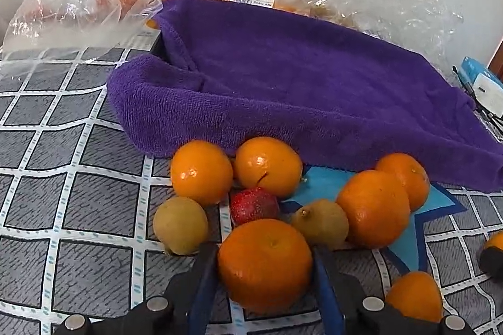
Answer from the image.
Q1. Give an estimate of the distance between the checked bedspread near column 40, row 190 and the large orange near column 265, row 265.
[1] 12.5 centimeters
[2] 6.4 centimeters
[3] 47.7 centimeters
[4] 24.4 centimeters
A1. [1]

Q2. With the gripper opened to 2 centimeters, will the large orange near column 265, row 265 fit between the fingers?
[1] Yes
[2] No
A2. [2]

